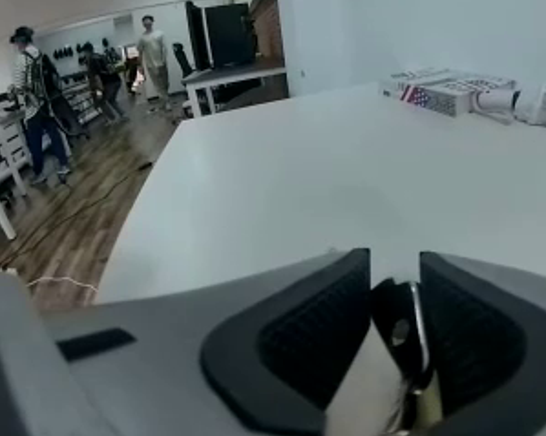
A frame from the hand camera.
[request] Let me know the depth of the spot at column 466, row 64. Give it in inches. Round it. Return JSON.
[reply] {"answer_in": 16}
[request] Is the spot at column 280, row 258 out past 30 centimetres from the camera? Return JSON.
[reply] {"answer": false}
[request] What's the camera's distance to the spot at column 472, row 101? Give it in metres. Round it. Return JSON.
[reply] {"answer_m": 0.31}
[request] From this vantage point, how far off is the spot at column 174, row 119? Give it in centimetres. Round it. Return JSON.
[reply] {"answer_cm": 435}
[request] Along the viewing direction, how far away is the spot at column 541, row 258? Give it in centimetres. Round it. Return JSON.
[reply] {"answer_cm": 12}
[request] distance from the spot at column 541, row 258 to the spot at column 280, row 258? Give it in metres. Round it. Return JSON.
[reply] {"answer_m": 0.18}
